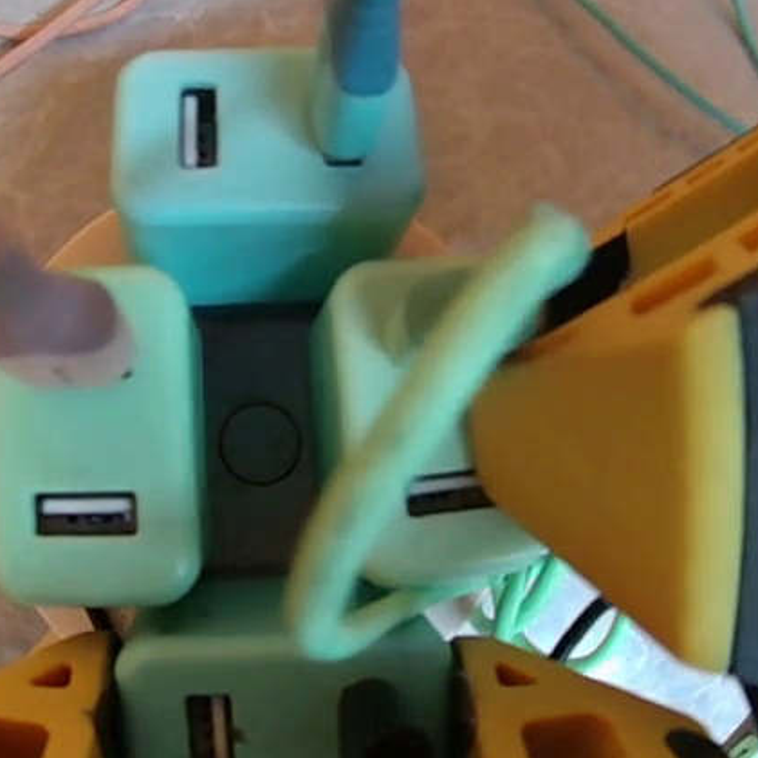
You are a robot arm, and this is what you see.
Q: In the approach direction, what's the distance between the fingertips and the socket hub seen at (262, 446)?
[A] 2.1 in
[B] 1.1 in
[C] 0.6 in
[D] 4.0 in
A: [B]
